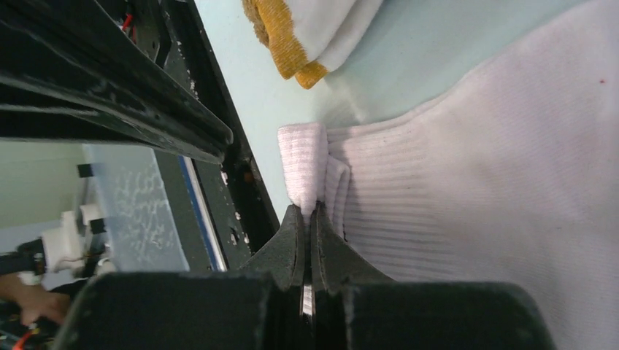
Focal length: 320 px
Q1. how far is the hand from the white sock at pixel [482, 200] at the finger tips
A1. 7.6 centimeters

